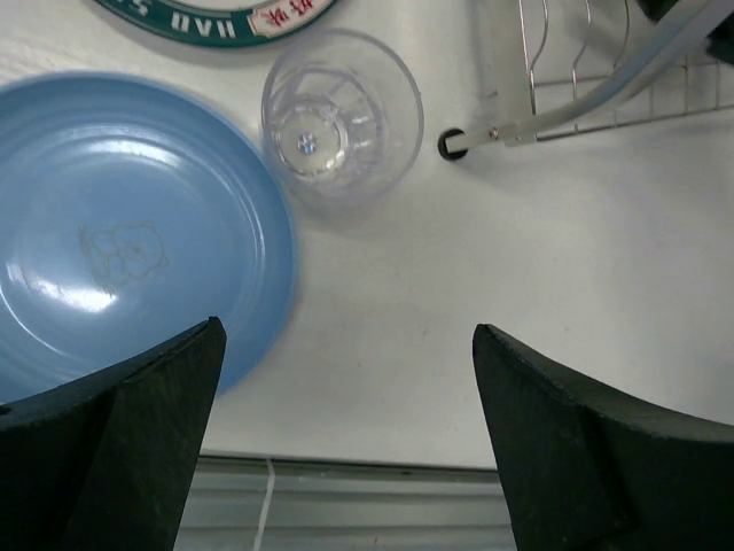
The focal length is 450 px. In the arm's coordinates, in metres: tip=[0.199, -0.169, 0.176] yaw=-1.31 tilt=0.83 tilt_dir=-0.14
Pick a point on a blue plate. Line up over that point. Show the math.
Blue plate: at (146, 224)
Going straight down, the gripper lands at: (264, 274)
Offset right in the image ≈ -0.069 m
Offset up in the image ≈ 0.032 m
Image right, in the arm's axes = (cos(yaw), sin(yaw)) = (cos(-1.31), sin(-1.31)) = (0.258, -0.966)
Image up, in the arm's axes = (-sin(yaw), cos(yaw)) = (0.966, 0.258)
Move = offset right · image right + offset up · image up = -0.069 · (0.258, -0.966) + 0.032 · (0.966, 0.258) = (0.013, 0.075) m
New position = tip + move = (0.199, -0.169) + (0.013, 0.075) = (0.212, -0.094) m
Distance to move = √(0.013² + 0.075²) = 0.076 m
Lined up to begin with (within 0.02 m)? 0.076 ≥ 0.02, so no
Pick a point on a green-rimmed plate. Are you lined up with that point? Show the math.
Green-rimmed plate: at (212, 23)
Going straight down, the gripper lands at: (264, 274)
Offset right in the image ≈ -0.028 m
Offset up in the image ≈ 0.149 m
Image right, in the arm's axes = (cos(yaw), sin(yaw)) = (cos(-1.31), sin(-1.31)) = (0.258, -0.966)
Image up, in the arm's axes = (-sin(yaw), cos(yaw)) = (0.966, 0.258)
Move = offset right · image right + offset up · image up = -0.028 · (0.258, -0.966) + 0.149 · (0.966, 0.258) = (0.137, 0.065) m
New position = tip + move = (0.199, -0.169) + (0.137, 0.065) = (0.336, -0.104) m
Distance to move = √(0.137² + 0.065²) = 0.152 m
Lined up (within 0.02 m)? 0.152 ≥ 0.02, so no
